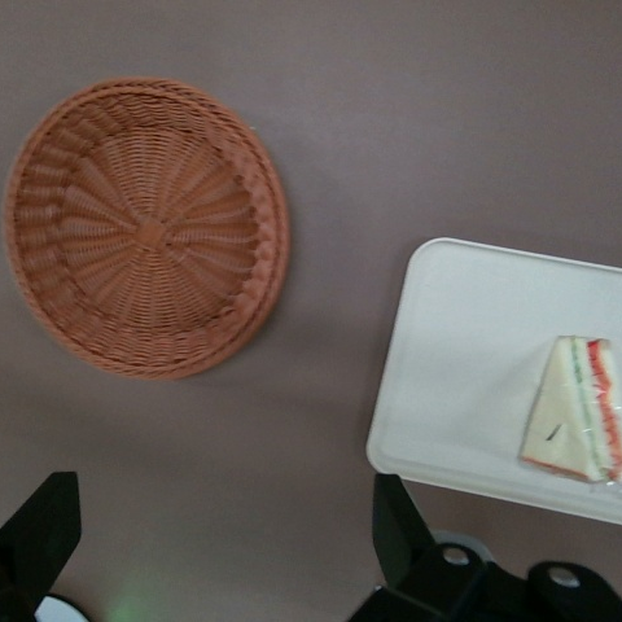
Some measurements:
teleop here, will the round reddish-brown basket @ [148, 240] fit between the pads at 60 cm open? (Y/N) Y
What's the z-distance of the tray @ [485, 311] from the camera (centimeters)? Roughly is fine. approximately 52 cm
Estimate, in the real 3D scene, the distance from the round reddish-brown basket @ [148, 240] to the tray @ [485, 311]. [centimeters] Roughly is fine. approximately 36 cm
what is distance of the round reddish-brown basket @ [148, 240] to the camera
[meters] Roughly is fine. approximately 0.54 m
